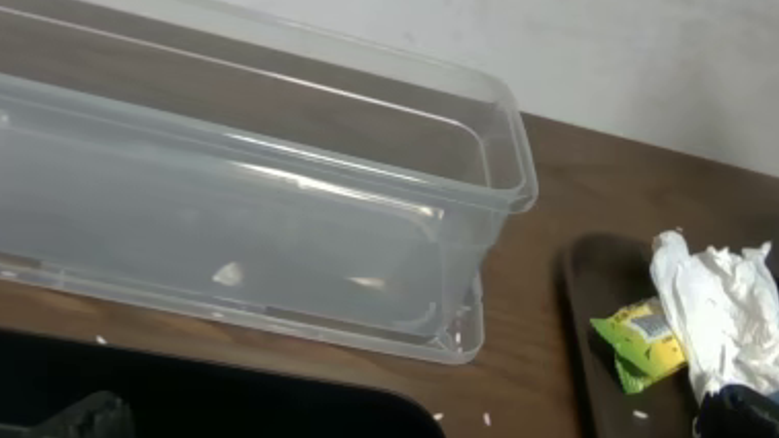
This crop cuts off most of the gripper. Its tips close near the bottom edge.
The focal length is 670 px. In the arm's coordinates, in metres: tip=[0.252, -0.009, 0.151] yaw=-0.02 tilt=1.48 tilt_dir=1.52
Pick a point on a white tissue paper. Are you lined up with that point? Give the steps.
White tissue paper: pixel (718, 288)
Where the gripper would land if it went straight down: below the image
Error right in the image: about 0.208 m
Error up in the image: about 0.221 m
Image right, in the arm's axes = (cos(yaw), sin(yaw)) = (cos(-0.02), sin(-0.02)) = (1.000, -0.020)
Image up, in the arm's axes = (-sin(yaw), cos(yaw)) = (0.020, 1.000)
Move = error right * image right + error up * image up = 0.208 * (1.000, -0.020) + 0.221 * (0.020, 1.000) = (0.212, 0.217) m
Goal = tip + move = (0.252, -0.009) + (0.212, 0.217) = (0.464, 0.208) m
Length of the move = sqrt(0.212^2 + 0.217^2) = 0.303 m
Lined up (within 0.02 m)? 0.303 >= 0.02, so no
